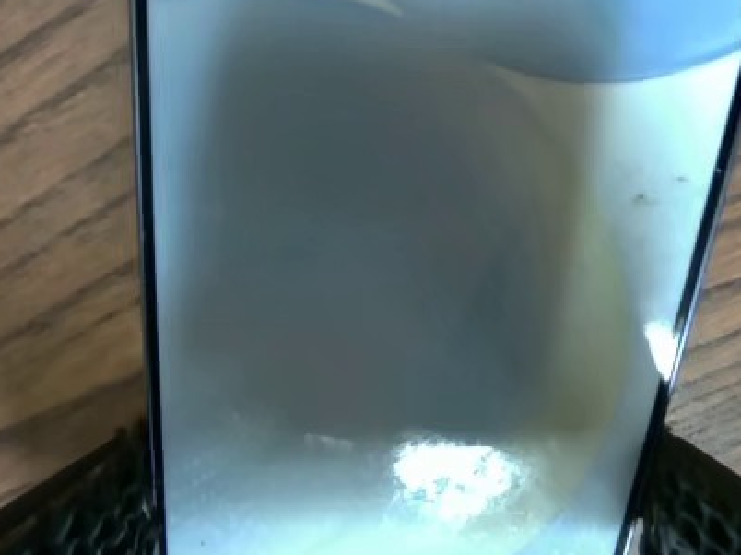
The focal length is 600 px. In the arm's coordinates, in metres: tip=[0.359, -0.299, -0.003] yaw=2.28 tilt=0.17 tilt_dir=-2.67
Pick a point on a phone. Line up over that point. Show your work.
Phone: at (441, 93)
Where the gripper would land: (402, 463)
Offset right in the image ≈ 0.004 m
Offset up in the image ≈ 0.057 m
Image right, in the arm's axes = (cos(yaw), sin(yaw)) = (cos(2.28), sin(2.28)) = (-0.651, 0.759)
Image up, in the arm's axes = (-sin(yaw), cos(yaw)) = (-0.759, -0.651)
Move = offset right * image right + offset up * image up = 0.004 * (-0.651, 0.759) + 0.057 * (-0.759, -0.651) = (-0.046, -0.034) m
Target = tip + move = (0.359, -0.299) + (-0.046, -0.034) = (0.313, -0.333) m
Distance to move = sqrt((-0.046)^2 + (-0.034)^2) = 0.057 m
Lined up before moving (within 0.02 m)? 0.057 >= 0.02, so no
